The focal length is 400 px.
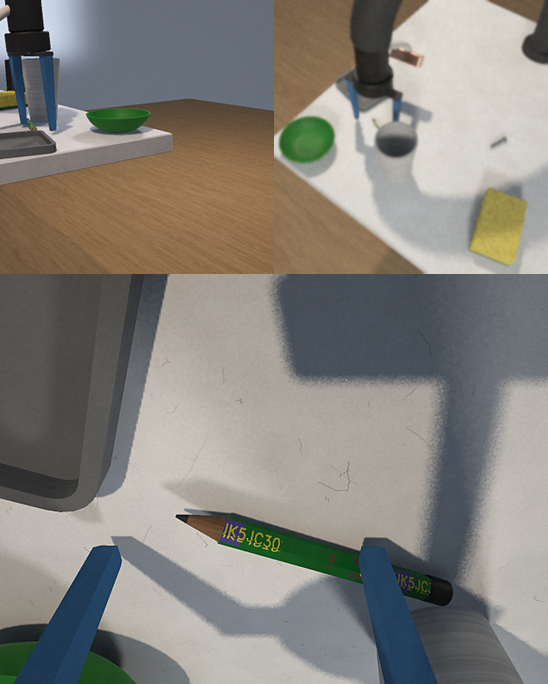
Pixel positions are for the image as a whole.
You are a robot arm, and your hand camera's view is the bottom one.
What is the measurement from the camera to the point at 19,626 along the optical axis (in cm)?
17.6

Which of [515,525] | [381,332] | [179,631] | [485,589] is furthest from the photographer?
[179,631]

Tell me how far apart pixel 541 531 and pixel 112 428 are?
5.56 inches

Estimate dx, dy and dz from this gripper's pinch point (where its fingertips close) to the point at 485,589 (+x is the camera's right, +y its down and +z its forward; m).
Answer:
(0.095, 0.018, 0.023)

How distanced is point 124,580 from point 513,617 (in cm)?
16.2

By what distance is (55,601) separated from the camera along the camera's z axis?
165 millimetres

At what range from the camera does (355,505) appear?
0.428 feet

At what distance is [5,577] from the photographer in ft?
0.507

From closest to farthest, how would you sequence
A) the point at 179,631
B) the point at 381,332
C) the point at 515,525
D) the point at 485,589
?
the point at 381,332, the point at 515,525, the point at 485,589, the point at 179,631

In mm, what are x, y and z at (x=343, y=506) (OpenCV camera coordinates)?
(23, 9, 131)

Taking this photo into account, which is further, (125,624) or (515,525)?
(125,624)

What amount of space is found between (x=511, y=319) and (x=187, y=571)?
128mm

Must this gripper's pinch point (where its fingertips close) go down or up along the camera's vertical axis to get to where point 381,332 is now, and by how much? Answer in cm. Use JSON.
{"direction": "up", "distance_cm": 6.0}

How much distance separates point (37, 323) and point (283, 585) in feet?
0.382

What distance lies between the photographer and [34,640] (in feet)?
0.604

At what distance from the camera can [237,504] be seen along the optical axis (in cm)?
13.0

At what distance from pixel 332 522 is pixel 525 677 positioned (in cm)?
15.8

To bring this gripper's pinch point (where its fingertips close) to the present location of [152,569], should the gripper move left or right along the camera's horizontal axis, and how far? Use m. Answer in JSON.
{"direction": "left", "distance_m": 0.034}

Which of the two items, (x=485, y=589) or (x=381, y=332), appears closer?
(x=381, y=332)

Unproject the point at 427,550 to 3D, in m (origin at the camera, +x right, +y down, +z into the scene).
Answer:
(0.055, 0.026, 0.144)

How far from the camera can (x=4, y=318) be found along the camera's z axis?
9.0 centimetres

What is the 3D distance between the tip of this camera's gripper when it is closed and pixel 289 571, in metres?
0.026

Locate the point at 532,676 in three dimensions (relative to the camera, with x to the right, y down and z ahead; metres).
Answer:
(0.132, 0.101, 0.206)

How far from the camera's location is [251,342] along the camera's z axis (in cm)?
9.7

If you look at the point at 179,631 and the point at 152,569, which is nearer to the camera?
the point at 152,569

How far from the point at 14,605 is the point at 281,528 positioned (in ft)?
0.389

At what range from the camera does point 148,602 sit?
16.5cm
